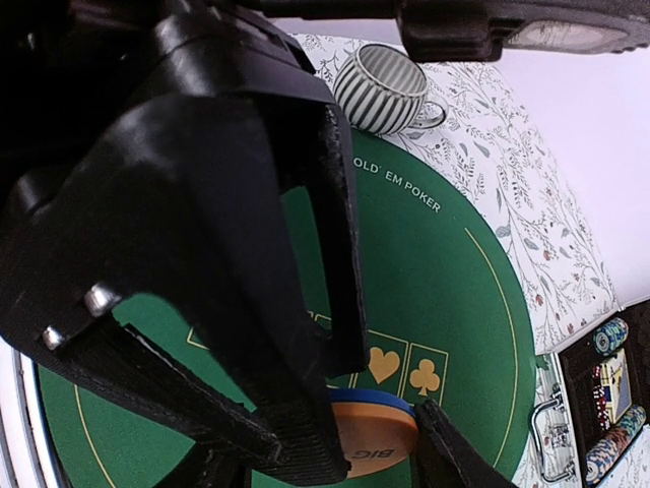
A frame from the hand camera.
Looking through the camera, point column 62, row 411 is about 0.184 metres away.
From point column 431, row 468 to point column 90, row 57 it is 0.109 metres.
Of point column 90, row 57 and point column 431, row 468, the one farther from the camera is point column 431, row 468.
